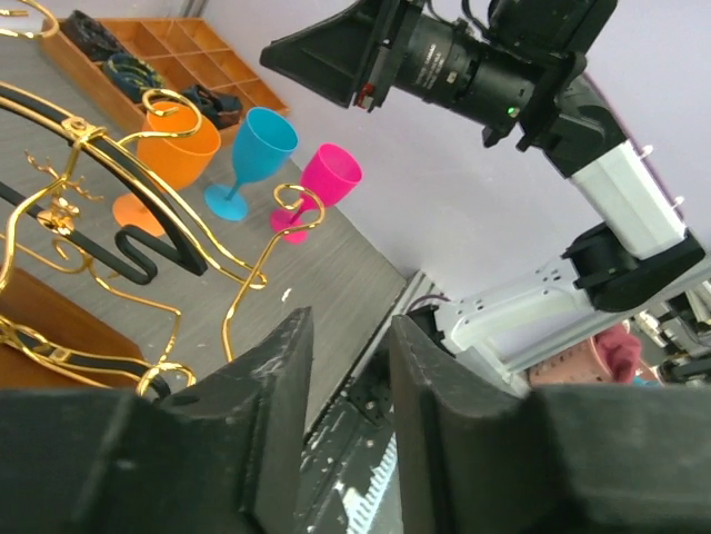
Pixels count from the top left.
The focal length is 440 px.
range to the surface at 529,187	79.1 cm
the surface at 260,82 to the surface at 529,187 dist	57.8 cm
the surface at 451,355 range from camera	61.9 cm
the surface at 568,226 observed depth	79.3 cm
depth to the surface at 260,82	89.8 cm
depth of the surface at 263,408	6.8 cm
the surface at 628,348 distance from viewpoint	87.3 cm
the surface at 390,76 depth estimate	31.3 cm
